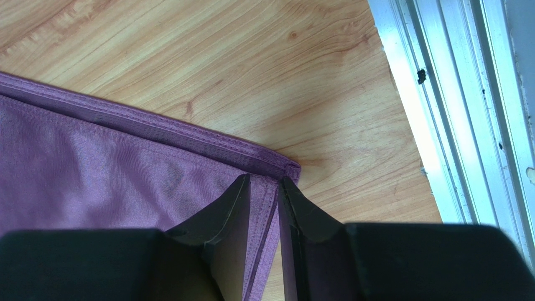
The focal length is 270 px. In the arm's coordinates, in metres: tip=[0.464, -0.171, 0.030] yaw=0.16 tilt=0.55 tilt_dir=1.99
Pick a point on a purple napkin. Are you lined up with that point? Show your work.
Purple napkin: at (110, 166)
Spot straight below the gripper: (264, 175)
Offset right in the picture ~ -0.102 m
Offset up in the picture ~ -0.002 m
Picture right, in the arm's axes = (cos(yaw), sin(yaw)) = (cos(0.16), sin(0.16)) = (0.987, 0.159)
Picture up, in the arm's axes = (-sin(yaw), cos(yaw)) = (-0.159, 0.987)
Move = offset right * picture right + offset up * picture up = -0.102 * (0.987, 0.159) + (-0.002) * (-0.159, 0.987) = (-0.100, -0.018) m
Target = tip + move = (0.464, -0.171) + (-0.100, -0.018) = (0.364, -0.189) m
Distance to move = sqrt((-0.100)**2 + (-0.018)**2) = 0.102 m
Lined up (within 0.02 m)? 0.102 >= 0.02, so no
